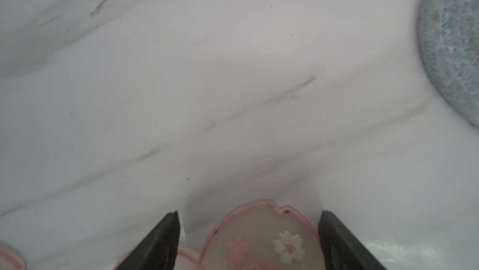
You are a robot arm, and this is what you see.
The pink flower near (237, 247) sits 9.9 cm from the camera.
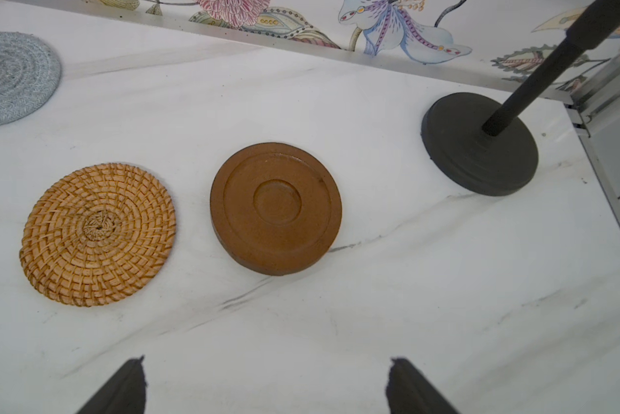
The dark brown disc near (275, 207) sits 27.2 cm from the camera.
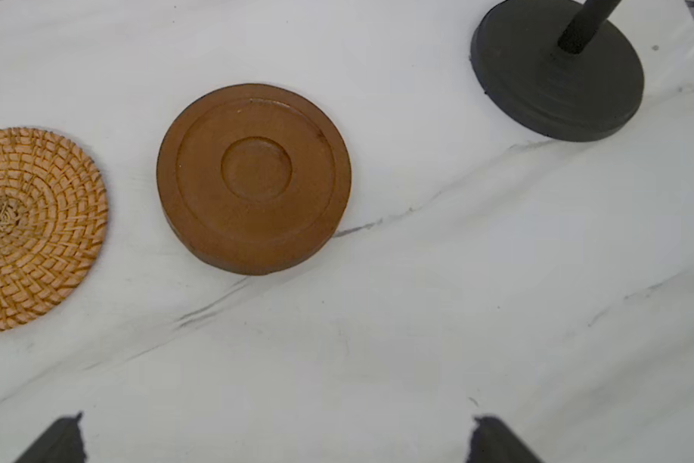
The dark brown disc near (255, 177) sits 28.7 cm from the camera.
